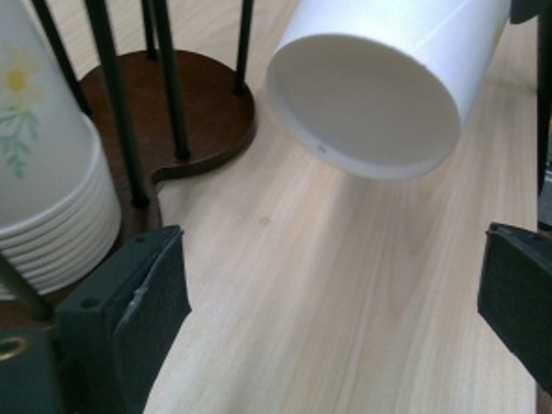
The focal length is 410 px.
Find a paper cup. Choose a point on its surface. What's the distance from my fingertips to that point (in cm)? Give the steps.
Where the fingertips would meet: at (331, 245), depth ≈ 11.2 cm
Paper cup: at (381, 60), depth ≈ 8.9 cm
Forward = object depth − fingertip depth = 8.9 − 11.2 = -2.3 cm
Right of the fingertips ≈ 0.9 cm
Down from the fingertips ≈ -4.2 cm
Straight-line distance = √(forward² + right² + down²) = √((-2.3)² + 0.9² + (-4.2)²) = 4.9 cm
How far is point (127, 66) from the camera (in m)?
0.255
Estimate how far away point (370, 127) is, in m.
0.112
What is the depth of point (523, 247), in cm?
8.2
